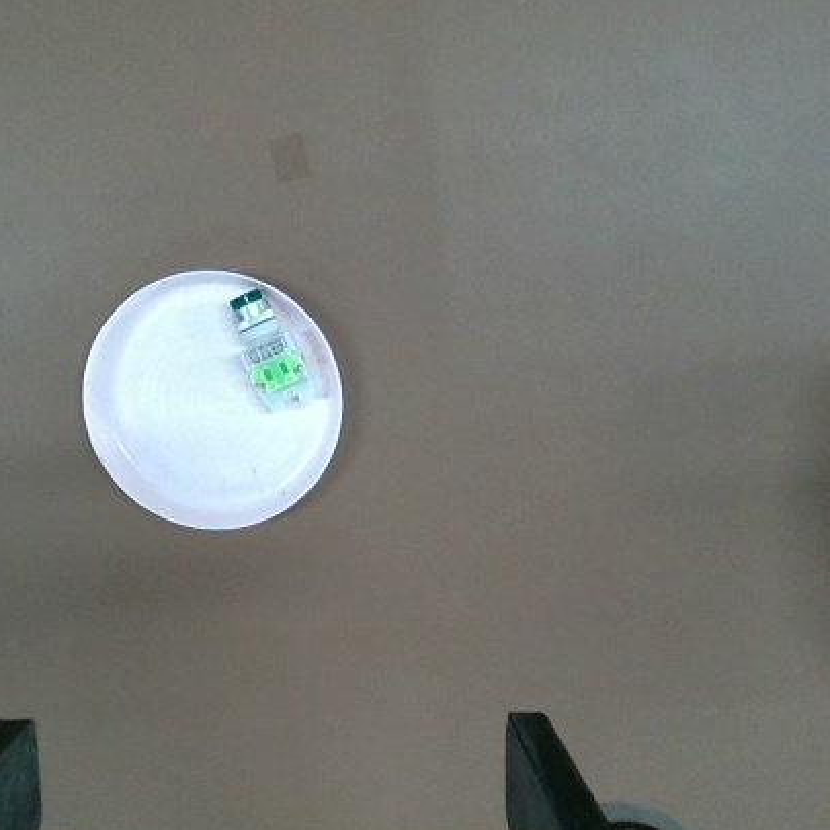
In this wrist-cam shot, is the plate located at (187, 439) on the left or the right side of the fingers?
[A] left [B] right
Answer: [A] left
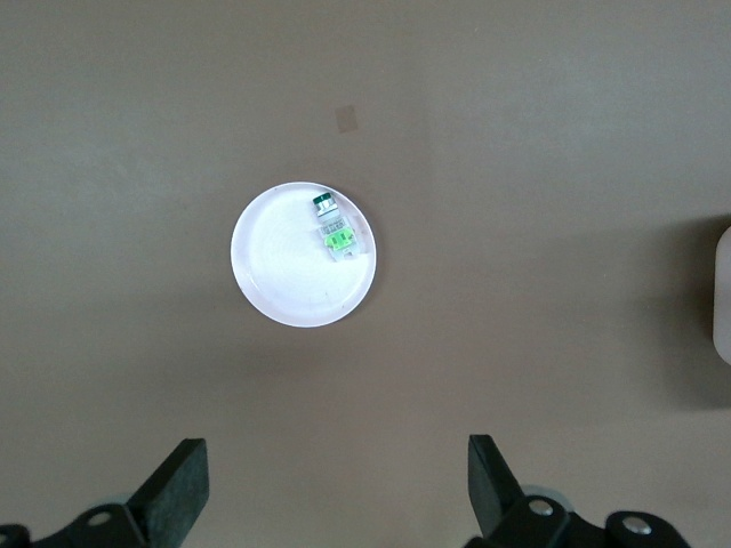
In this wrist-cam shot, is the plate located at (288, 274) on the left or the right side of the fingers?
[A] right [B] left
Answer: [B] left
